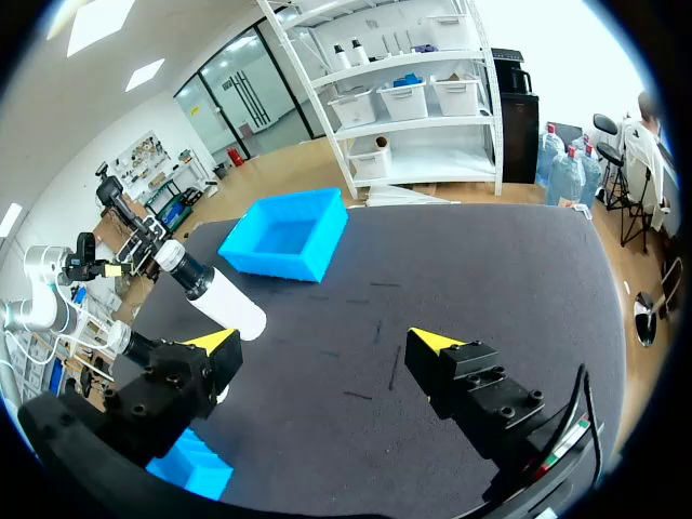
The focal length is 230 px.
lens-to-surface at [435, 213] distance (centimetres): 38.1
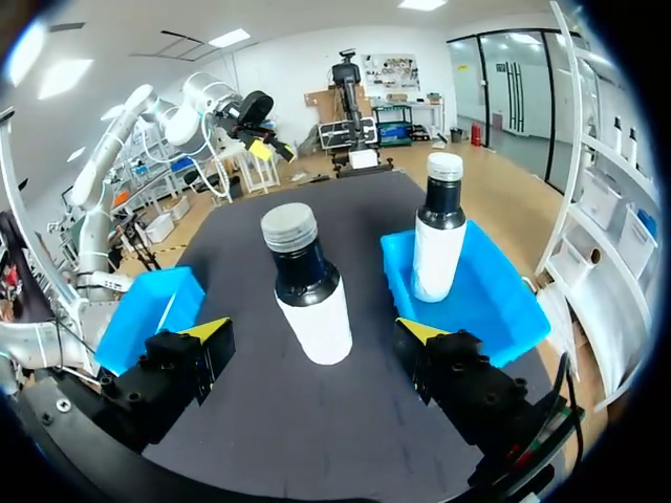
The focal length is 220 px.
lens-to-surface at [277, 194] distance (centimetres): 70.0
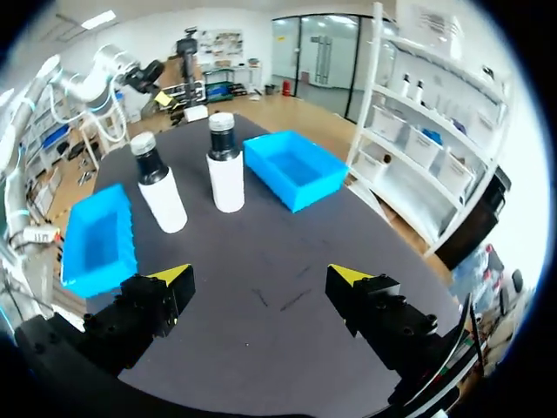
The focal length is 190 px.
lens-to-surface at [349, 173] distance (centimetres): 175.4
